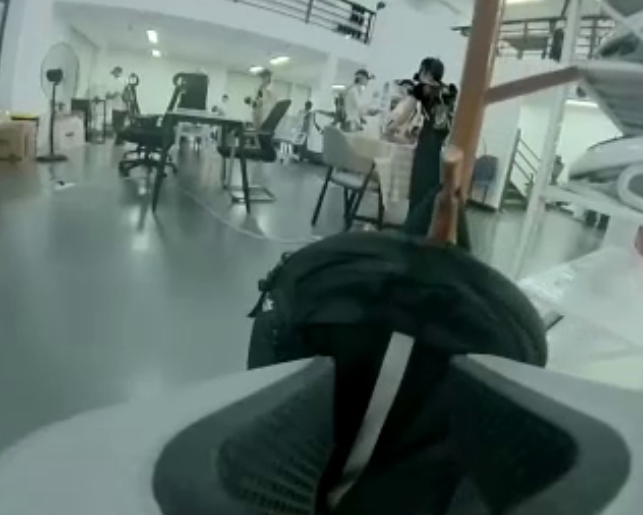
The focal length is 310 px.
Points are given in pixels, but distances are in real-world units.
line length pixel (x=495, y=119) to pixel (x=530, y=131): 0.67 metres
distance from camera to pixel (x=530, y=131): 3.68 metres
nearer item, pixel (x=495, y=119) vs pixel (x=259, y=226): Pixel (x=259, y=226)
